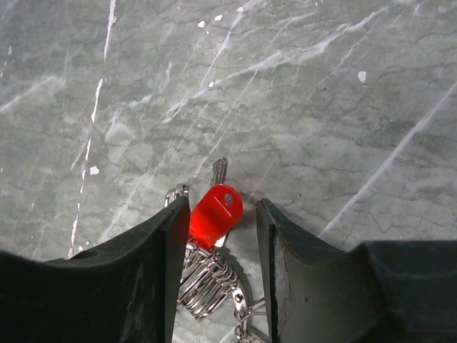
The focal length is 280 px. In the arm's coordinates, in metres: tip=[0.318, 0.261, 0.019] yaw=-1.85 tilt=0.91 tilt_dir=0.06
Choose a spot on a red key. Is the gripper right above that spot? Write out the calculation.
Red key: pixel (218, 211)
Where the gripper would land: (228, 201)
Error right in the picture ≈ -0.005 m
Error up in the picture ≈ -0.005 m
Picture right, in the arm's axes = (cos(yaw), sin(yaw)) = (cos(-1.85), sin(-1.85)) = (-0.276, -0.961)
Picture up, in the arm's axes = (-sin(yaw), cos(yaw)) = (0.961, -0.276)
Move = error right × picture right + error up × picture up = -0.005 × (-0.276, -0.961) + (-0.005) × (0.961, -0.276) = (-0.003, 0.006) m
New position = tip + move = (0.318, 0.261) + (-0.003, 0.006) = (0.315, 0.267) m
Distance to move = √((-0.003)² + 0.006²) = 0.007 m
Lined up (within 0.02 m)? 0.007 < 0.02, so yes
